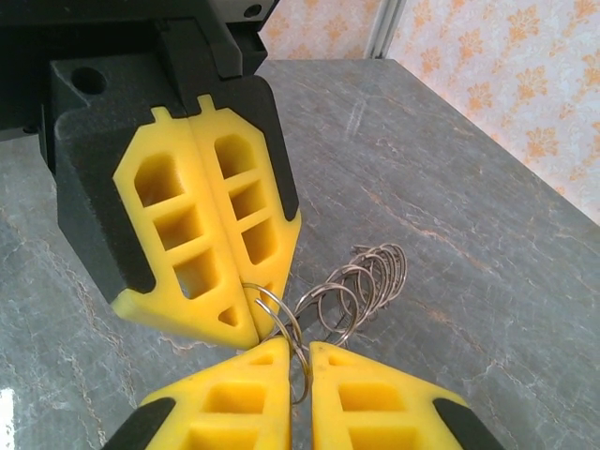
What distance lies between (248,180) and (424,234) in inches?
14.55

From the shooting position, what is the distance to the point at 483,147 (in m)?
0.607

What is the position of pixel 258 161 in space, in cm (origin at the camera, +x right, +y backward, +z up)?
(-1.2, -9.9, 1.6)

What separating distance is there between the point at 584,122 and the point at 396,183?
29.7 cm

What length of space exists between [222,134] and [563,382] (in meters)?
0.391

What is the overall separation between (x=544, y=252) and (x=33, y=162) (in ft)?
1.968

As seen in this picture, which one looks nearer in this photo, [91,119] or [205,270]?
[91,119]

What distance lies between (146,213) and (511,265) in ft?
1.459

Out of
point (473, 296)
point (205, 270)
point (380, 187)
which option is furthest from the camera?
point (380, 187)

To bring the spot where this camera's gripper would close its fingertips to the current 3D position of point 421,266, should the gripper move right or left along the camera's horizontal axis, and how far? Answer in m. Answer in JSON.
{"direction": "right", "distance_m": 0.127}

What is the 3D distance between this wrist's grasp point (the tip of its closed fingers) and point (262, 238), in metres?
0.036

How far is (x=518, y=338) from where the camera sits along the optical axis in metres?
0.355

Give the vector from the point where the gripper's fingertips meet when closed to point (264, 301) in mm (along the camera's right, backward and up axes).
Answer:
(-11, -8, 13)

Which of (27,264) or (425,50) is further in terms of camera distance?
(425,50)

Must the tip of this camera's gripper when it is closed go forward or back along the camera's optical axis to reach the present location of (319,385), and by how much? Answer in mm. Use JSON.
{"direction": "back", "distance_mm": 25}

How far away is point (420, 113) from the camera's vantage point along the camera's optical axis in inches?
25.48

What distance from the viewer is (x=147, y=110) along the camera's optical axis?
0.263ft

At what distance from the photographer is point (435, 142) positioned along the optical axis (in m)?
0.587

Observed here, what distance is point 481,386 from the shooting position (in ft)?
1.026

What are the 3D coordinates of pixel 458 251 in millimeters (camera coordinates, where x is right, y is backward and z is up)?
(179, -422, -34)

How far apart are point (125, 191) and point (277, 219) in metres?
0.042

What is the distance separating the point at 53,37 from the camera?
7.2 centimetres

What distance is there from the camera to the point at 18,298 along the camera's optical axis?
0.941 feet

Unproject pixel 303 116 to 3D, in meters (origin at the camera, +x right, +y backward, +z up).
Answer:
(-0.001, -0.561, 0.161)

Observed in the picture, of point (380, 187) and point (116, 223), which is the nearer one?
point (116, 223)

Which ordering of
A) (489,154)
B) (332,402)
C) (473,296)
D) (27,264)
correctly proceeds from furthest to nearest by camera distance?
1. (489,154)
2. (473,296)
3. (27,264)
4. (332,402)

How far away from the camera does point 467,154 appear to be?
0.581 metres
